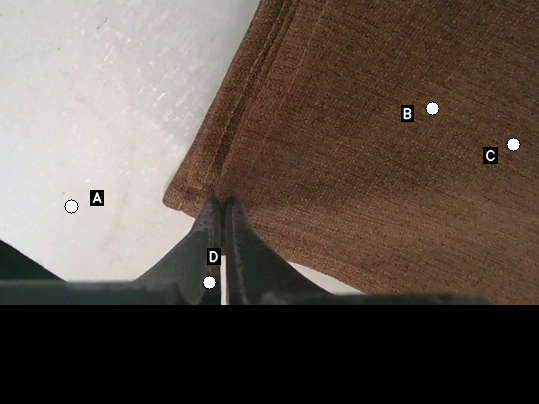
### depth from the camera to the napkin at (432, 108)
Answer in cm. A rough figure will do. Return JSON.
{"estimate_cm": 14}

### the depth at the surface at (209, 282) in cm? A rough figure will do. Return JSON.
{"estimate_cm": 8}

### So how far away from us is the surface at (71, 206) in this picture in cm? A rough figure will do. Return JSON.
{"estimate_cm": 17}

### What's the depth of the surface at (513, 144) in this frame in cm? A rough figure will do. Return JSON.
{"estimate_cm": 15}

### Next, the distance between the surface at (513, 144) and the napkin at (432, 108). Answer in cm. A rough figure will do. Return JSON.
{"estimate_cm": 3}

